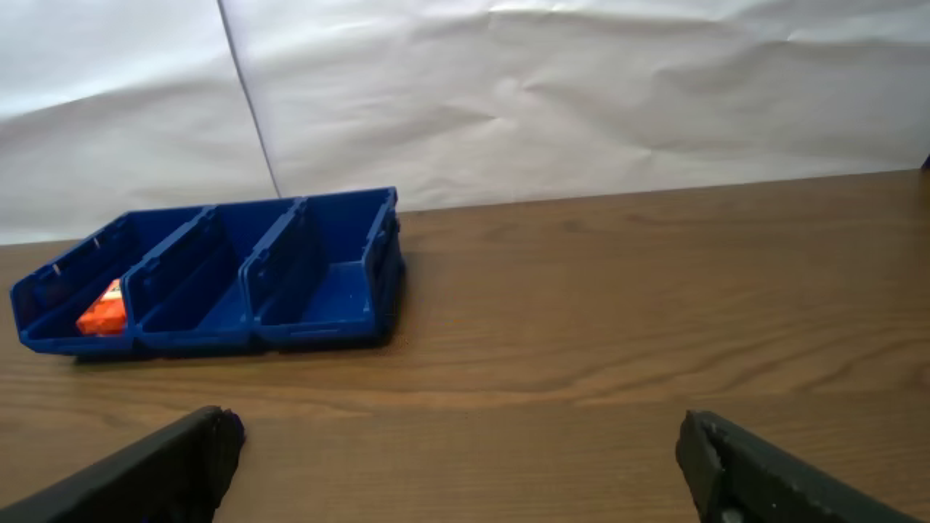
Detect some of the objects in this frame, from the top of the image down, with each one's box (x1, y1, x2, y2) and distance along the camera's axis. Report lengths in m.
blue plastic bin: [10, 187, 404, 357]; 0.383 m
orange packet: [77, 279, 126, 336]; 0.401 m

